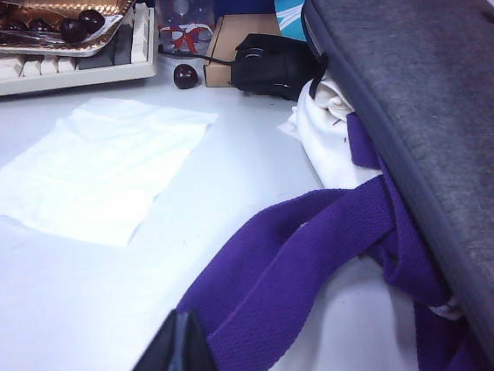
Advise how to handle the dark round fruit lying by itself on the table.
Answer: Grip gently to avoid crushing it
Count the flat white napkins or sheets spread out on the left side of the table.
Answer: One
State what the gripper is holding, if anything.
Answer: Nothing clearly visible
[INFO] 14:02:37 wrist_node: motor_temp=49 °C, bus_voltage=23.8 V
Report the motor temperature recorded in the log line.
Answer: The motor temperature recorded is 49 °C.
Measure the gap from the fingertips to the spot near (424,94). Answer in inches.
Answer: around 8.4 inches
